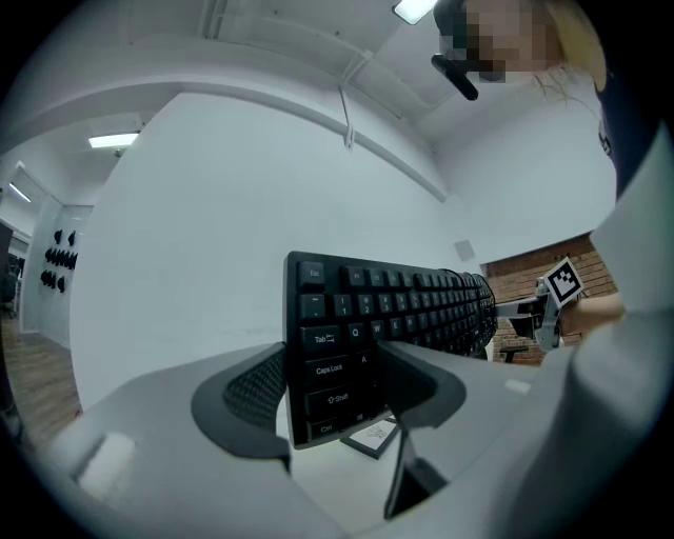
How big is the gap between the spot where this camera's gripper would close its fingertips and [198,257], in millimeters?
473

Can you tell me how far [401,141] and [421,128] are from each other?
3.045 feet

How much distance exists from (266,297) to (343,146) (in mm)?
909

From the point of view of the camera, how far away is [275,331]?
0.434 meters

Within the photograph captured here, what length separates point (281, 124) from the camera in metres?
0.611

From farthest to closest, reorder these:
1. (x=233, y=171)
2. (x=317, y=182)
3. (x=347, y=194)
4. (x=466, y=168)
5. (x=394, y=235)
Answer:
(x=466, y=168) → (x=394, y=235) → (x=347, y=194) → (x=317, y=182) → (x=233, y=171)

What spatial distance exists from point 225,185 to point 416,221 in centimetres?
109.2

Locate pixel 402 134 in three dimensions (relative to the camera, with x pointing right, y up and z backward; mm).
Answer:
(715, 1398, -1308)

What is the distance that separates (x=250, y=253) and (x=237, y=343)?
0.264 metres

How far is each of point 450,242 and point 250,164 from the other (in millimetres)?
1638

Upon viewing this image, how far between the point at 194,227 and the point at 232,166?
26.5cm

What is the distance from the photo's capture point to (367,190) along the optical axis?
2.629 ft

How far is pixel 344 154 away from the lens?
0.788 m

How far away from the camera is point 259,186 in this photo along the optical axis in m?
0.500

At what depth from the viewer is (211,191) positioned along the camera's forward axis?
0.410m

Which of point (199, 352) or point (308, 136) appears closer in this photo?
point (199, 352)

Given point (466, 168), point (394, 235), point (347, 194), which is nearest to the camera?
point (347, 194)

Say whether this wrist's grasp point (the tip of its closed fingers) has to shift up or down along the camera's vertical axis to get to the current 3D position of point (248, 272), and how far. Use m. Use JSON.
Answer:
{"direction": "up", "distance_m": 0.038}

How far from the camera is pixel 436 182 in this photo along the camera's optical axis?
1391mm

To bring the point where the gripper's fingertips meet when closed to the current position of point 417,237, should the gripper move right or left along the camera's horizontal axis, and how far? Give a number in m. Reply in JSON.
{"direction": "right", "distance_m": 0.534}

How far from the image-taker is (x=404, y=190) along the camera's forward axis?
1.043 meters

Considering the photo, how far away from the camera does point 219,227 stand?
0.411 m

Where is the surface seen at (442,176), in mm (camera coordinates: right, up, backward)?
(1378, 1158, -1638)

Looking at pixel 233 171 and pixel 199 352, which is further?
pixel 233 171

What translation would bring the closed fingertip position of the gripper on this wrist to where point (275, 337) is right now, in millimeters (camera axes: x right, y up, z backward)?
(-182, -154, -319)

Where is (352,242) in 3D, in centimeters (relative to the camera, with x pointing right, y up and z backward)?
(7.3, 10.2, -65.8)

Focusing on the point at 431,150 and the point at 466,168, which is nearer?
the point at 466,168
